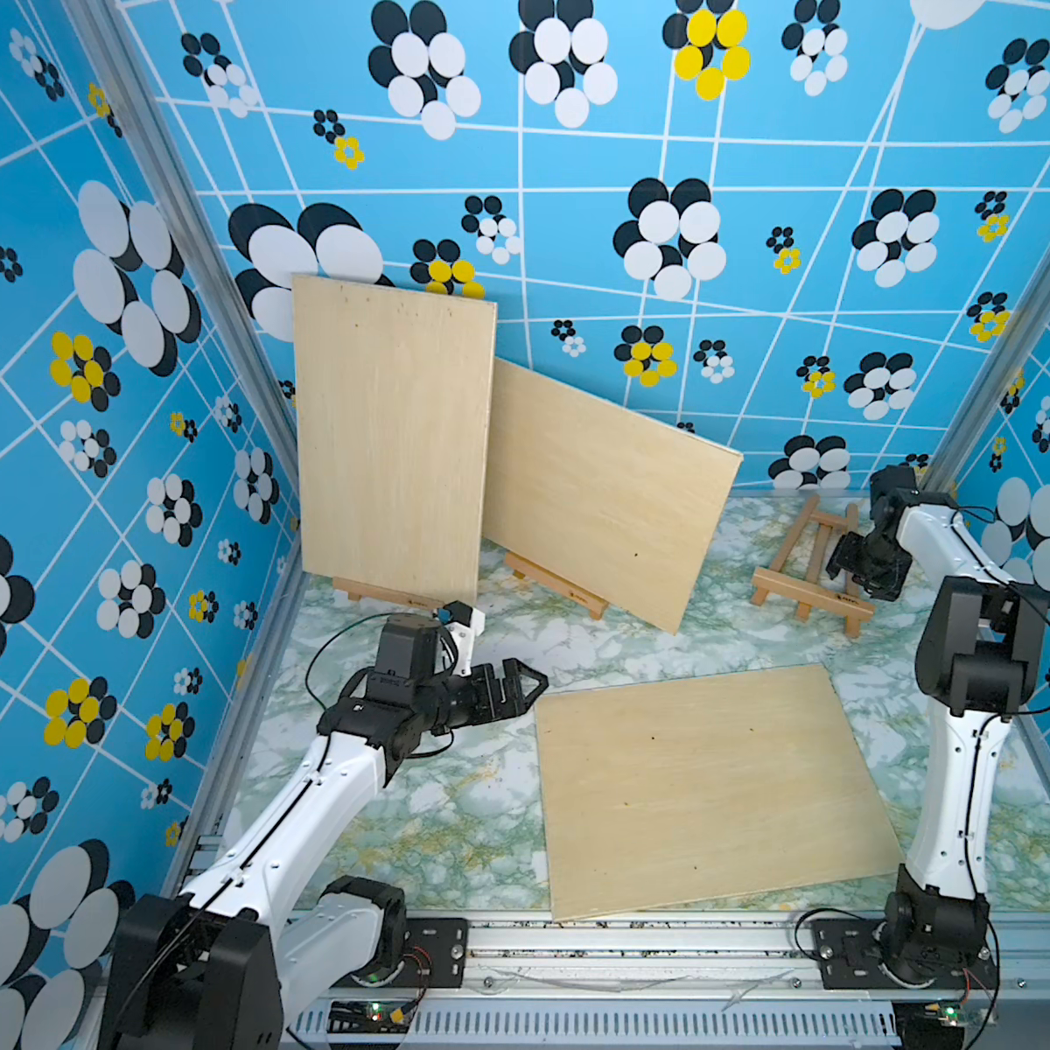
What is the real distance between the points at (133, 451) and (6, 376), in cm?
17.8
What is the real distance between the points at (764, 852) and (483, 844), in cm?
36.4
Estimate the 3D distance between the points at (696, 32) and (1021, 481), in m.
0.79
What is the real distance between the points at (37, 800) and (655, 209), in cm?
99.7
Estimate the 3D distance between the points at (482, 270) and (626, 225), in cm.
21.6
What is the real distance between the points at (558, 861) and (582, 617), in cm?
37.2
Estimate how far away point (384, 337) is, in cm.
87.1
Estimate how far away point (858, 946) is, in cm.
74.9
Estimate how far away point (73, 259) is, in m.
0.70
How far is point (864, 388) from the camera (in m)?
1.09
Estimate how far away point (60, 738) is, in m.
0.68
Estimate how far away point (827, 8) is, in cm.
71.6
